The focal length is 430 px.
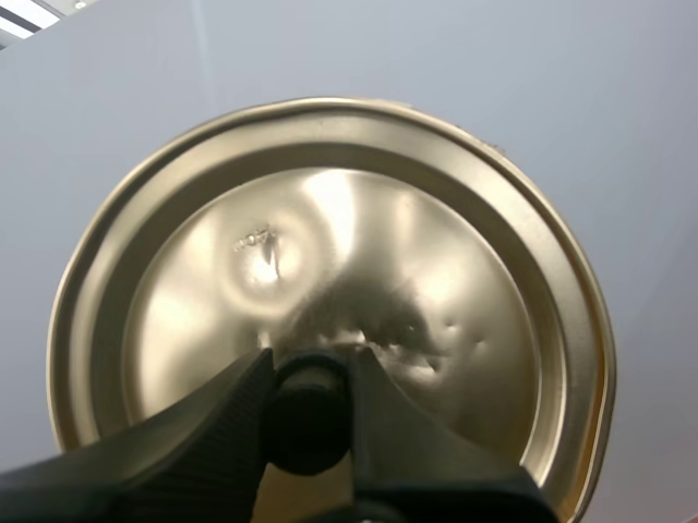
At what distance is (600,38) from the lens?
40.9 cm

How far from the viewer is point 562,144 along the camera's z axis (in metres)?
0.417

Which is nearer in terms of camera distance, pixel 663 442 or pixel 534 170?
pixel 534 170

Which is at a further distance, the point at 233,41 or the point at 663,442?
the point at 663,442

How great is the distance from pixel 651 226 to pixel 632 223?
0.022m

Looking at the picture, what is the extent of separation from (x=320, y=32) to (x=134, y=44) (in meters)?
0.195

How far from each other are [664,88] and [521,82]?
0.449 ft

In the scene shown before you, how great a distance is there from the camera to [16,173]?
1.502 ft

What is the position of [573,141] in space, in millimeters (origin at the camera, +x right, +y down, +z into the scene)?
(214, -118, 416)

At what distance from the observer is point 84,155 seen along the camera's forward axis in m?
0.452

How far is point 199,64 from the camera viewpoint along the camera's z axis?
1.441 ft

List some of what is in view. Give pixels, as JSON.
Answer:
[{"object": "lid", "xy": [328, 283]}]

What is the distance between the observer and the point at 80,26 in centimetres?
44.3

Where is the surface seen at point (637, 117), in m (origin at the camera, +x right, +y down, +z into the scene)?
(0.275, -0.140, 0.411)

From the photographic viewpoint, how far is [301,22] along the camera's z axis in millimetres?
432

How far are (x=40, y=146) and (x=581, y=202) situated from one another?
57.0cm

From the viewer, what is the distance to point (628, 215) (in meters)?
0.420
